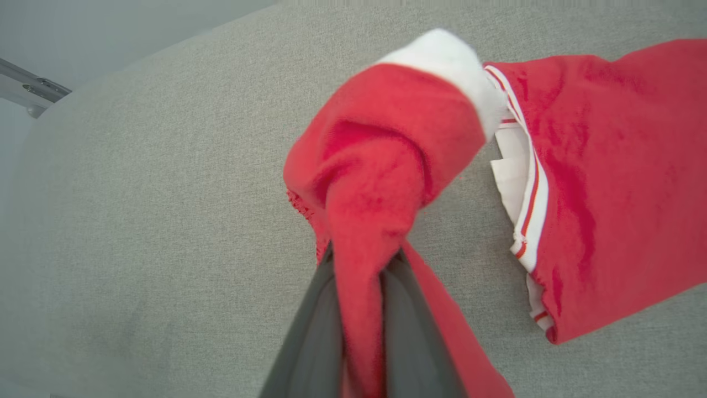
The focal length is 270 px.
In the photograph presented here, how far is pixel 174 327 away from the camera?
0.922 ft

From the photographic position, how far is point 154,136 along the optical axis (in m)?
0.344

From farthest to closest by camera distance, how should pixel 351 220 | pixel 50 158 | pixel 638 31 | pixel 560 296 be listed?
pixel 50 158 > pixel 638 31 > pixel 560 296 > pixel 351 220

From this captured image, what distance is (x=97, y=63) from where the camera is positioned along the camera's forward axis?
32.27 inches

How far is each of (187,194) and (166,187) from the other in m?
0.037

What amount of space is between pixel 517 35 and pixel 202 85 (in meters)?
0.355

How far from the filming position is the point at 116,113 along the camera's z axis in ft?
1.276

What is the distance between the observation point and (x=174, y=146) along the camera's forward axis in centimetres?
32.6

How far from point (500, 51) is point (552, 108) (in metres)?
0.080

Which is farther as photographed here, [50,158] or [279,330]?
[50,158]

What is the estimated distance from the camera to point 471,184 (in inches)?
8.63

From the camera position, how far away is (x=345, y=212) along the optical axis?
0.246ft

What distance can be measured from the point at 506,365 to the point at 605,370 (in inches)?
2.57

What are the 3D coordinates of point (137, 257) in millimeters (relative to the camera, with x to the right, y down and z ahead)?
(-248, 69, 309)

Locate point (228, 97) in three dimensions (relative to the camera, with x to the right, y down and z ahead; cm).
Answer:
(-14.5, -12.0, 31.9)

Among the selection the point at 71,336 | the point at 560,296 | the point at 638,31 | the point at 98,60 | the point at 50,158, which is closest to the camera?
the point at 560,296

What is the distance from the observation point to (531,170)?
183 millimetres

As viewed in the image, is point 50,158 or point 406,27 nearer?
point 406,27

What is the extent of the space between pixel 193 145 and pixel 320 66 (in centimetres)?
17.4

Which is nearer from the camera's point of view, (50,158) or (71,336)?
(71,336)

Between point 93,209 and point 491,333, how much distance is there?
482 mm

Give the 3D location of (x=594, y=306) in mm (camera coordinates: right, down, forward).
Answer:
(151, 67, 161)

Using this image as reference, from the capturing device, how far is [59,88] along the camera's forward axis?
883 millimetres
